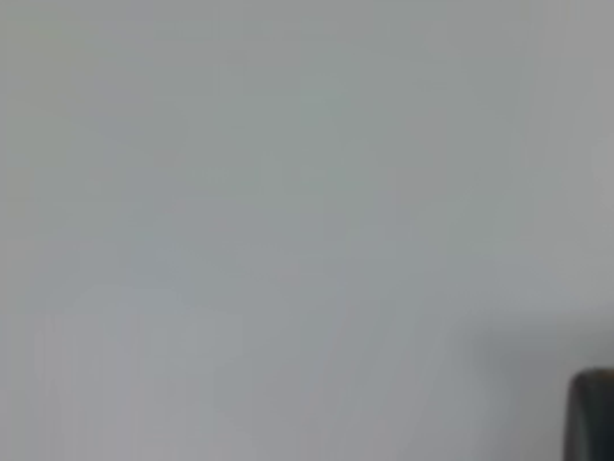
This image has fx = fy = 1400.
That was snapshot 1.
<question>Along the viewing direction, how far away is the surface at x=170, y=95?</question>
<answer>approximately 25.4 inches</answer>
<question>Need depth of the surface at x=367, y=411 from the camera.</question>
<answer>approximately 24.1 inches</answer>
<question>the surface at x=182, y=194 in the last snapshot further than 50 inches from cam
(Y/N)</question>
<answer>N</answer>
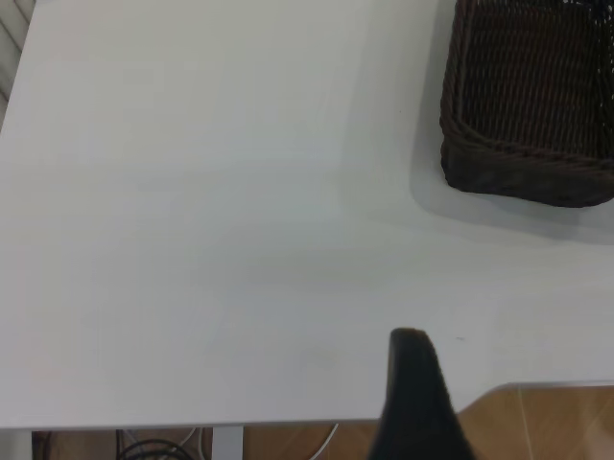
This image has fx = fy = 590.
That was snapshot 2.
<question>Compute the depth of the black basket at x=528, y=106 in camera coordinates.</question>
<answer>approximately 21.9 inches</answer>
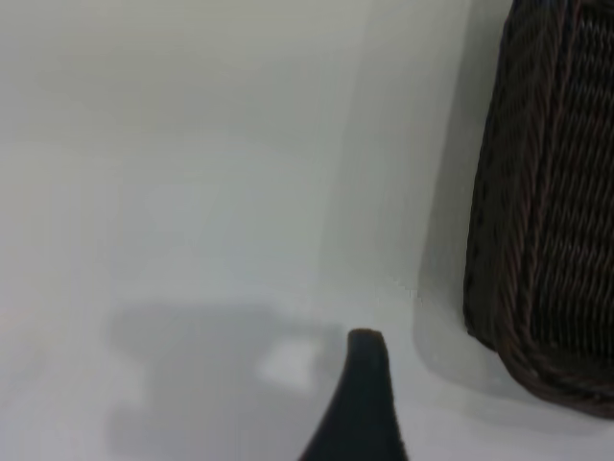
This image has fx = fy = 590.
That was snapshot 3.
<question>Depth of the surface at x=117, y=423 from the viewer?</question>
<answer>approximately 13.7 inches</answer>
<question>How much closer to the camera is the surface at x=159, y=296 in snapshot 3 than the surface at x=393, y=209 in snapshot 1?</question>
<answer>9.9 inches</answer>
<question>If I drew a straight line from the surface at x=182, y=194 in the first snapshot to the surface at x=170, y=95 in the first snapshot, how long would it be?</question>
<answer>approximately 1.8 inches</answer>
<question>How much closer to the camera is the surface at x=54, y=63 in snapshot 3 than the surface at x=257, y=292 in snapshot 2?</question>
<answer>4.8 inches</answer>
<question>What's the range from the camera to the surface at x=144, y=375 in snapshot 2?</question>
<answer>approximately 18.6 inches</answer>
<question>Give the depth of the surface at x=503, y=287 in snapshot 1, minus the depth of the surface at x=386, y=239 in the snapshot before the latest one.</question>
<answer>3.2 inches</answer>
